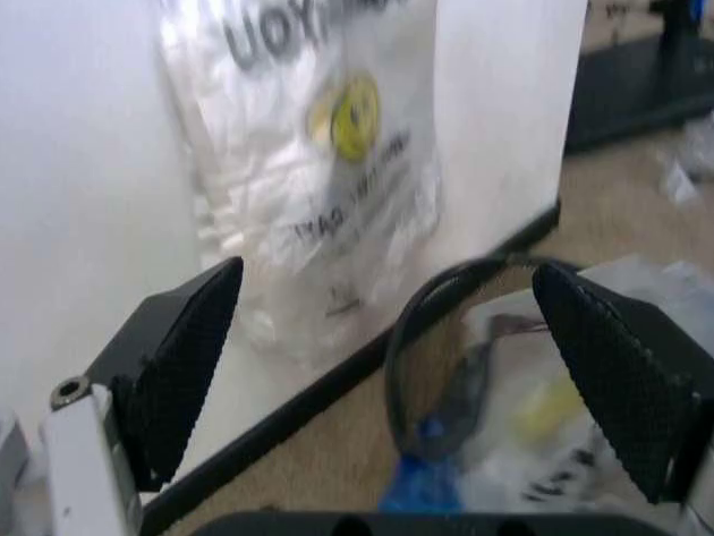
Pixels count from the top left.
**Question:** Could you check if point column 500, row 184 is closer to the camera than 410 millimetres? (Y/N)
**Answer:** N

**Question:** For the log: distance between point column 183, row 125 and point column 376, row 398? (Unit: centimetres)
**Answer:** 42.3

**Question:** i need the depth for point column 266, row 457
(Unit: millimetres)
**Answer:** 561

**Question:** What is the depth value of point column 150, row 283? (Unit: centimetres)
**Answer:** 38.8

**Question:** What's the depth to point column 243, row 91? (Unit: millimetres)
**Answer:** 326

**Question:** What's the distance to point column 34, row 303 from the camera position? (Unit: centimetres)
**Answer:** 33.8

